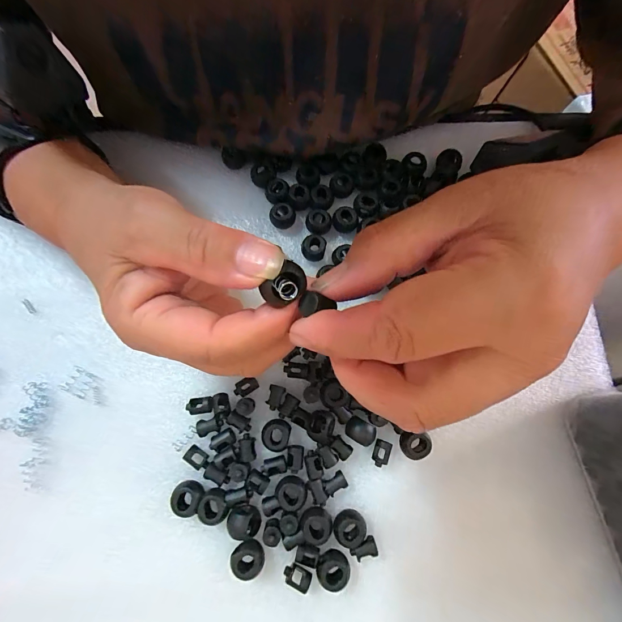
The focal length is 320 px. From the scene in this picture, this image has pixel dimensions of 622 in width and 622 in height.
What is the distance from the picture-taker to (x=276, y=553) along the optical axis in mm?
179

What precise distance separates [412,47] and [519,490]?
0.845ft

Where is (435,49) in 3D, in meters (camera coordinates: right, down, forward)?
(0.067, -0.141, 0.172)

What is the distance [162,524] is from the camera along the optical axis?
7.18 inches

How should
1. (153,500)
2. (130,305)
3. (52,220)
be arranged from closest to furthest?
(130,305) < (52,220) < (153,500)

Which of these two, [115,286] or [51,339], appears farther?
[51,339]

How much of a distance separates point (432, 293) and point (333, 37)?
178 mm

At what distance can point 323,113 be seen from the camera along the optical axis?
0.205 meters

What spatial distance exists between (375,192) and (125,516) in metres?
0.253

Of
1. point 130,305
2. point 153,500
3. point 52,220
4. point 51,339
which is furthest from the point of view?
point 51,339

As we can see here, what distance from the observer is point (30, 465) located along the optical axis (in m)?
0.185

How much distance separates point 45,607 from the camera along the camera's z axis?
6.64 inches

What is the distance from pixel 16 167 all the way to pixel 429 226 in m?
0.199

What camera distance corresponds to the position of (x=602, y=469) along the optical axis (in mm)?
178

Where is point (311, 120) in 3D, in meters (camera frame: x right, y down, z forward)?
(0.001, -0.124, 0.208)

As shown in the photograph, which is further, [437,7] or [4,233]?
[4,233]

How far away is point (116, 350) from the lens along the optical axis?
204mm

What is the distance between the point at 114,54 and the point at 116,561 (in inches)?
11.70

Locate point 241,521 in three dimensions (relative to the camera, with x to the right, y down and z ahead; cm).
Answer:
(-3.8, 11.3, 17.1)

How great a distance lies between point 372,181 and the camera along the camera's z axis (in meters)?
0.226

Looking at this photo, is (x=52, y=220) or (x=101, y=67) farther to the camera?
(x=101, y=67)

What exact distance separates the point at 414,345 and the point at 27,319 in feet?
0.802

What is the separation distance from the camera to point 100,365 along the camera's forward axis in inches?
7.95
